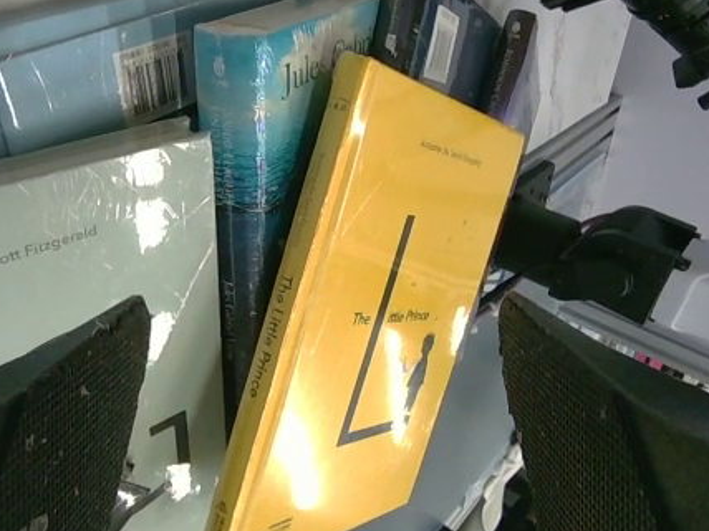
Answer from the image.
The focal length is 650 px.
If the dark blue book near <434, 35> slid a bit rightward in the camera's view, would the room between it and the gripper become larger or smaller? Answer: larger
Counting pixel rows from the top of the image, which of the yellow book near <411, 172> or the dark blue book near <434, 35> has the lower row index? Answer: the dark blue book
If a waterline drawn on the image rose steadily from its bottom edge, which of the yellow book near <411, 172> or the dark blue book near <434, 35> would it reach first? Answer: the yellow book
